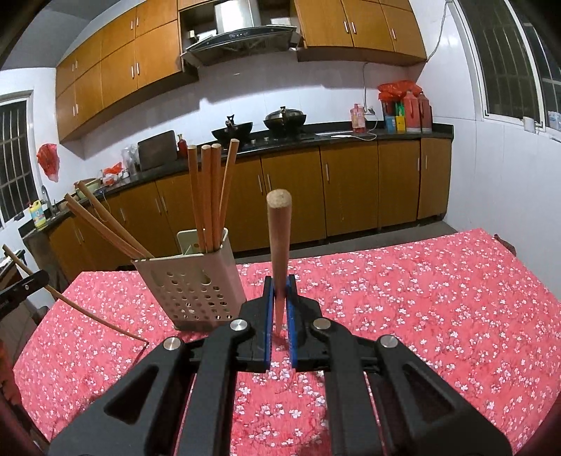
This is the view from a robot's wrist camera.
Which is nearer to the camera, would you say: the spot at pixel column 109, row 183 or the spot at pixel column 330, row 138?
the spot at pixel column 330, row 138

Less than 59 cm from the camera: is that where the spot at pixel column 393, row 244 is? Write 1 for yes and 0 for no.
0

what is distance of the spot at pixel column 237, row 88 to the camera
approximately 153 cm

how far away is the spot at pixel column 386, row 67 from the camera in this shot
approximately 144 cm

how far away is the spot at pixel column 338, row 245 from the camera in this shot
approximately 154 cm

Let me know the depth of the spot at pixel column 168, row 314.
approximately 28 cm

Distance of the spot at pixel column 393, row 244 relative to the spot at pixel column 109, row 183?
approximately 254 cm

